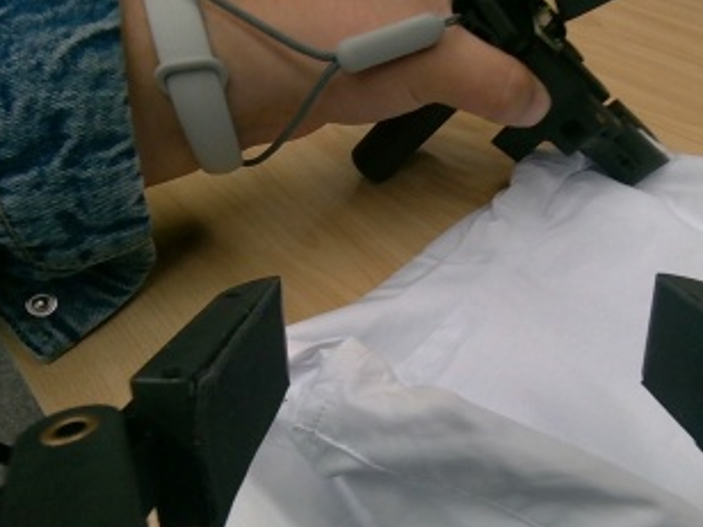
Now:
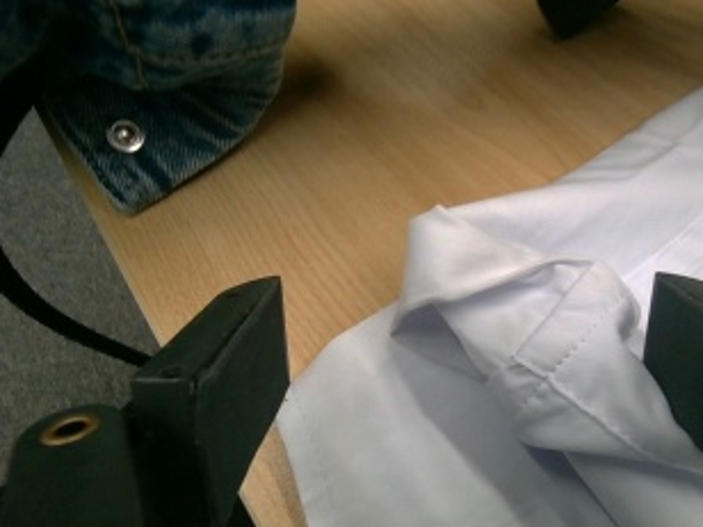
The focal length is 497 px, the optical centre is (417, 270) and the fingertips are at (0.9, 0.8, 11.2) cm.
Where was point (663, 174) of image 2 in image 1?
[425, 288]
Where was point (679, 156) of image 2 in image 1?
[439, 272]
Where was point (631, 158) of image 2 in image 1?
[408, 277]
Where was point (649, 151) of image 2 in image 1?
[422, 270]
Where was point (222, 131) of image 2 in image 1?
[116, 290]
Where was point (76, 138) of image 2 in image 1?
[2, 312]
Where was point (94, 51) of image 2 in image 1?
[12, 264]
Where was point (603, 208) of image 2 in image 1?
[380, 318]
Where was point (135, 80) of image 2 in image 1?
[42, 276]
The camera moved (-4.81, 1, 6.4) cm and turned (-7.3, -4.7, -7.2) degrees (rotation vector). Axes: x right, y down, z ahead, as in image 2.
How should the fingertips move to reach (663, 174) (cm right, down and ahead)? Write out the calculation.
In image 1: (425, 288)
Lens distortion: small
With the camera's turn undone = (425, 288) rotated by (7.3, 4.7, 7.2) degrees = (468, 228)
Parallax in x = 468 − 663 = -195 px
Pixels from centre = 468 − 417 = 51 px
Depth = (focal length × move right − pixels from centre × move ahead) ÷ parallax = (497 × (-4.81) − 51 × 6.4) ÷ (-195) = (-2390.57 − 326.4) ÷ (-195) = -2716.97 ÷ (-195) = 13.9 cm
Right of the camera = (x − centre x) × depth ÷ focal length = (663 − 417) × 13.9 ÷ 497 = 6.9 cm
Down from the camera = (y − centre y) × depth ÷ focal length = (174 − 270) × 13.9 ÷ 497 = -2.7 cm
Offset = (right, down, depth) − fingertips = (6.9, -2.7, 13.9) − (0.9, 0.8, 11.2) = (6.0, -3.5, 2.7) cm
Between the fingers? no
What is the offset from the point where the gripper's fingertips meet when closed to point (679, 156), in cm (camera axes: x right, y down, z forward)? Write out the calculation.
In image 1: (439, 272)
Lens distortion: small
With the camera's turn undone = (439, 272) rotated by (7.3, 4.7, 7.2) degrees = (484, 214)
Parallax in x = 484 − 679 = -195 px
Pixels from centre = 484 − 417 = 67 px
Depth = (focal length × move right − pixels from centre × move ahead) ÷ parallax = (497 × (-4.81) − 67 × 6.4) ÷ (-195) = (-2390.57 − 428.8) ÷ (-195) = -2819.37 ÷ (-195) = 14.5 cm
Right of the camera = (x − centre x) × depth ÷ focal length = (679 − 417) × 14.5 ÷ 497 = 7.6 cm
Down from the camera = (y − centre y) × depth ÷ focal length = (156 − 270) × 14.5 ÷ 497 = -3.3 cm
Offset = (right, down, depth) − fingertips = (7.6, -3.3, 14.5) − (0.9, 0.8, 11.2) = (6.7, -4.1, 3.3) cm
Between the fingers? no
